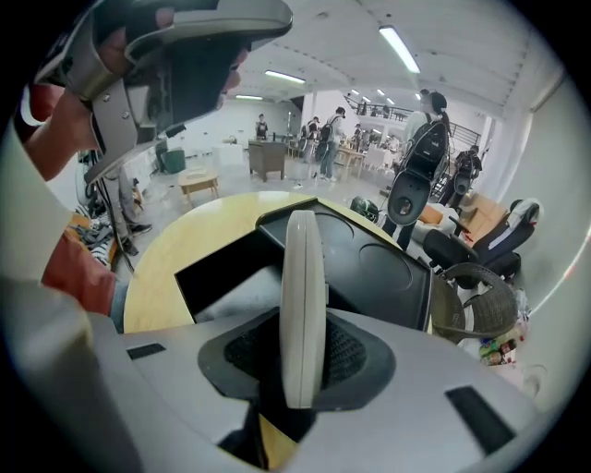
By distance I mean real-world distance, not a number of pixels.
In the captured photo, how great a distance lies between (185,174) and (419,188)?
8.375ft

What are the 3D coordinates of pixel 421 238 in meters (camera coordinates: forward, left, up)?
(1.589, -1.676, 0.022)

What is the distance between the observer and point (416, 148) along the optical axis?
79.2cm

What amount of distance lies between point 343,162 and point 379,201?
1.337 metres

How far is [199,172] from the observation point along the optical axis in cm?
139.6

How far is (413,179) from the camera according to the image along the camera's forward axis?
0.943 m

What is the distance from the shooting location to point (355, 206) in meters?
2.092

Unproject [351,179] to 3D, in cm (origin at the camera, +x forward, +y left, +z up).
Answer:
(374.5, -148.0, 175.2)

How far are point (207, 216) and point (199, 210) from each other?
0.162 feet

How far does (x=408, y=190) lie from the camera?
3.338 ft

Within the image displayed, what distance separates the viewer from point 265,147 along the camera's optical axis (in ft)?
7.388

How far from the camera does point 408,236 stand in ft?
4.323

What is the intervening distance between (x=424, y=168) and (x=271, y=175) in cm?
315.0

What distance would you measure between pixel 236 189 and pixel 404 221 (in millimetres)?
2786

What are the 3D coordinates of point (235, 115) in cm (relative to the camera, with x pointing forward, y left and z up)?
(465.5, 285.3, 546.4)

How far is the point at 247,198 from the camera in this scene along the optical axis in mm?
403

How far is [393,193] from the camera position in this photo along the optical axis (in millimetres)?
1099

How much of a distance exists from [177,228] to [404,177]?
1.461m
